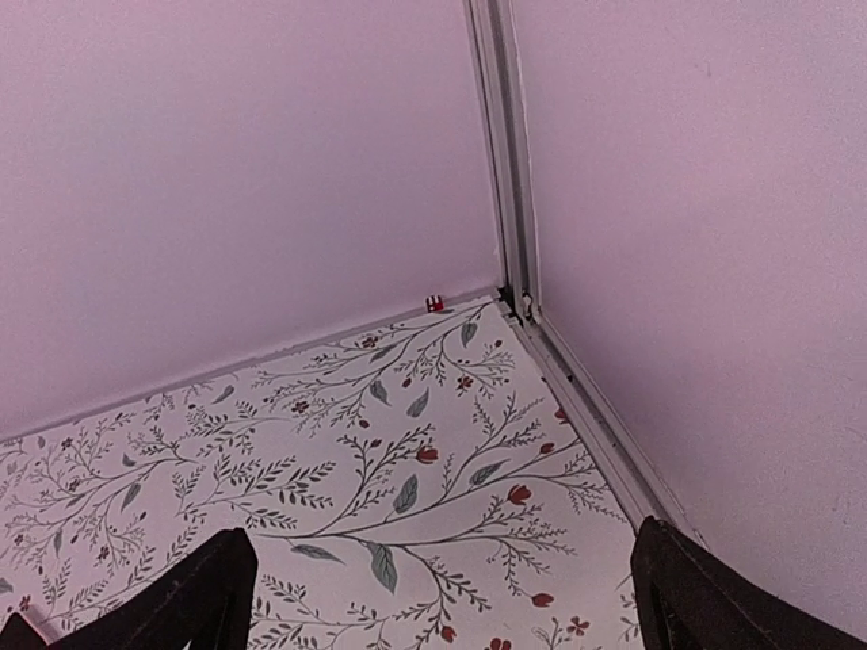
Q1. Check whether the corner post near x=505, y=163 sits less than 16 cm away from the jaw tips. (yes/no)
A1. No

